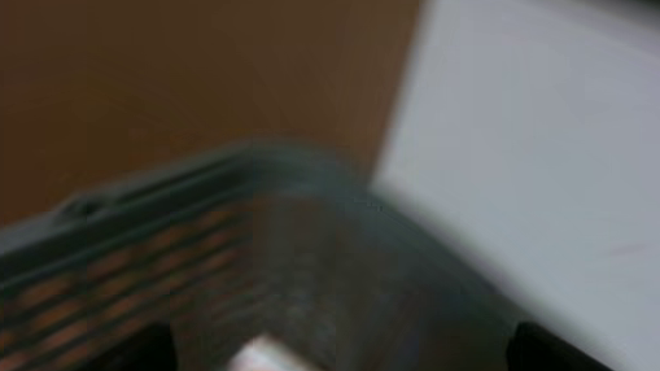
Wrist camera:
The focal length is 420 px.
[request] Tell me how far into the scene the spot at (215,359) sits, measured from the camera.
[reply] 397 mm
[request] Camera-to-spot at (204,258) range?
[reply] 315 mm
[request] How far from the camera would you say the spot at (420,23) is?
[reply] 512 mm
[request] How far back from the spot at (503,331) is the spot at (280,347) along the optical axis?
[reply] 179 mm
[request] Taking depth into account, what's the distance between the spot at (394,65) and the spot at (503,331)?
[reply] 370 mm
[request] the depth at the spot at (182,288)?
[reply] 315 mm
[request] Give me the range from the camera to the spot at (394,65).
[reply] 520 mm
